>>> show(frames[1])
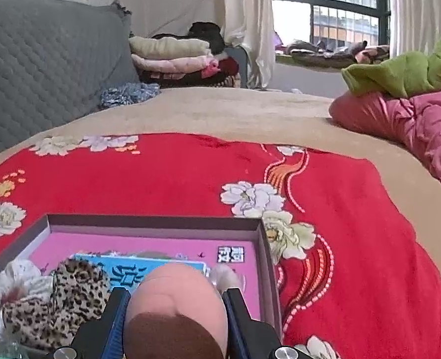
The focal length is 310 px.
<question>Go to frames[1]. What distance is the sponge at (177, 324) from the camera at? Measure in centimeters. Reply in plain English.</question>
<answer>The estimated depth of the sponge at (177, 324) from the camera is 8.8cm.</answer>
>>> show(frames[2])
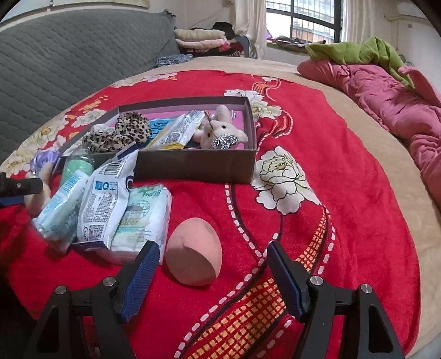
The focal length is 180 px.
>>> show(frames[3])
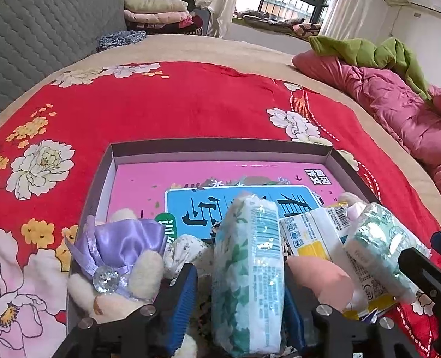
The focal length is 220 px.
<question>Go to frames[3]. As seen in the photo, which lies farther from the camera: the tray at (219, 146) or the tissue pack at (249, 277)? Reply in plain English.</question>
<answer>Comparing the tissue pack at (249, 277) and the tray at (219, 146), the more distant object is the tray.</answer>
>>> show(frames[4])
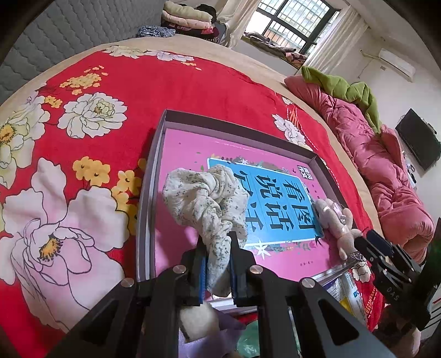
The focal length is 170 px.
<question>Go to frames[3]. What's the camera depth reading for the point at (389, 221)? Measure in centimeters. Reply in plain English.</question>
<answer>In camera coordinates, the point at (389, 221) has a depth of 13.4cm.</answer>
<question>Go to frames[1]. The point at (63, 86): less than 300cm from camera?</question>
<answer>Yes.</answer>
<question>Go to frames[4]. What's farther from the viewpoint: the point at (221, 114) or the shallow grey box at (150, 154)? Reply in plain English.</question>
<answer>Of the two, the point at (221, 114) and the shallow grey box at (150, 154), the farther is the point at (221, 114).</answer>
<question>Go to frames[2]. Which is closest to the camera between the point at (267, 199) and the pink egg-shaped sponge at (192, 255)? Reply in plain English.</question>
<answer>Between the point at (267, 199) and the pink egg-shaped sponge at (192, 255), the one closer to the camera is the pink egg-shaped sponge at (192, 255).</answer>
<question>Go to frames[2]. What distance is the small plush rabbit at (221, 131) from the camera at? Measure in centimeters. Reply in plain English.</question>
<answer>The camera depth at the small plush rabbit at (221, 131) is 19.8cm.</answer>
